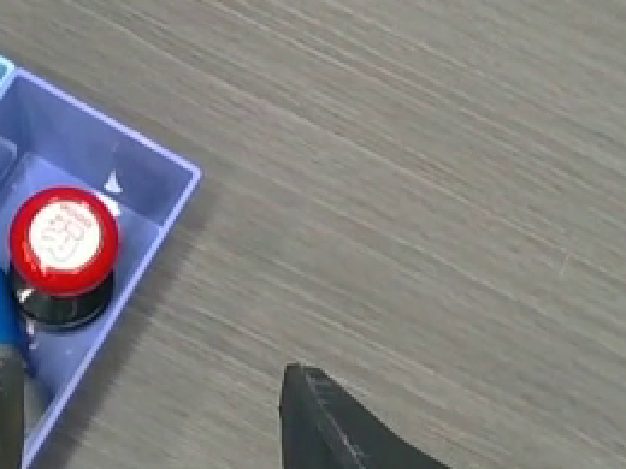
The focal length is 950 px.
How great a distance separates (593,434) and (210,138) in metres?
0.20

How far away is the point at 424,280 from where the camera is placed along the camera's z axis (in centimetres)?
40.0

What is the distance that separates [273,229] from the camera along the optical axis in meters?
0.39

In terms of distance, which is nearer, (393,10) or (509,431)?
(509,431)

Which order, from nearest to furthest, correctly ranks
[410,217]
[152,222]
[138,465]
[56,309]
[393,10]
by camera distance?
[56,309], [138,465], [152,222], [410,217], [393,10]

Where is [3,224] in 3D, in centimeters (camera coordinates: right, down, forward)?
(-12.4, -0.4, 36.5)

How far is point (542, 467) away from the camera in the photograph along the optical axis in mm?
386

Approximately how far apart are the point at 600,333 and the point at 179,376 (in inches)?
6.91

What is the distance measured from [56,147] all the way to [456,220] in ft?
0.56

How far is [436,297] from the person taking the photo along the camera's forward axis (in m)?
0.40

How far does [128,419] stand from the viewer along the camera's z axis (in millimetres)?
356

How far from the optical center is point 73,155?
354 millimetres

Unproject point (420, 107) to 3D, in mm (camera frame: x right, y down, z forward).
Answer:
(45, -55, 424)

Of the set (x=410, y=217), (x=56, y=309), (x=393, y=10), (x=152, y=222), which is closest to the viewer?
(x=56, y=309)

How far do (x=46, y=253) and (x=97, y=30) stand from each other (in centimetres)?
14.8

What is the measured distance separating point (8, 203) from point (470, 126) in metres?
0.20

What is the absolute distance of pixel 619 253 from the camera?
0.42m

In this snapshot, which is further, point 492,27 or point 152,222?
point 492,27

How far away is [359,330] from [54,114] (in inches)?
5.88

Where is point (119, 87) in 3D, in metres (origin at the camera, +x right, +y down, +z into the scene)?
(-0.083, -0.063, 0.397)

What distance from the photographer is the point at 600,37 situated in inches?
17.89

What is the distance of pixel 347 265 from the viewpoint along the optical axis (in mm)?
395

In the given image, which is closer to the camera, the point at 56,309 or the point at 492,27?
the point at 56,309
